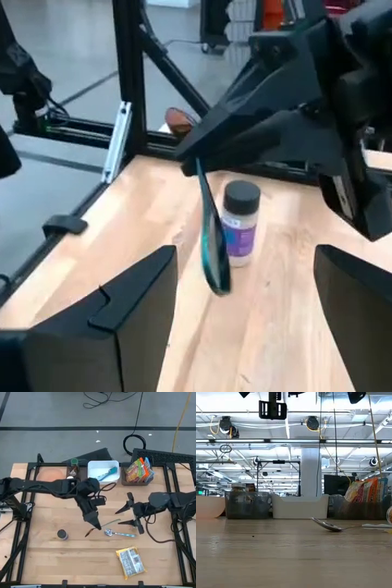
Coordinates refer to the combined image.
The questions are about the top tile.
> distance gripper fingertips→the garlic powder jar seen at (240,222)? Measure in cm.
31.9 cm
